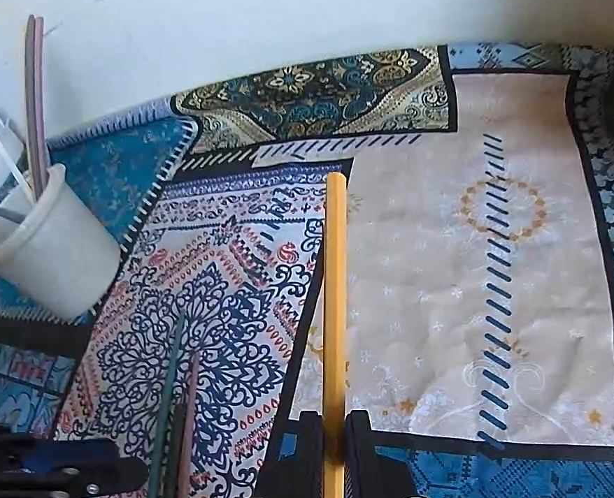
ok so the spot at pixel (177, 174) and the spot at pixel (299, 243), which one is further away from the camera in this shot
The spot at pixel (177, 174).
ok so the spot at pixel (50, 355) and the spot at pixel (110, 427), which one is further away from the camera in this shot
The spot at pixel (50, 355).
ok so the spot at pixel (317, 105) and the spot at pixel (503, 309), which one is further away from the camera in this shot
The spot at pixel (317, 105).
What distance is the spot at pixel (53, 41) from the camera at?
36.9 cm.
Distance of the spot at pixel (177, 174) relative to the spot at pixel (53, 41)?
22.4 cm.
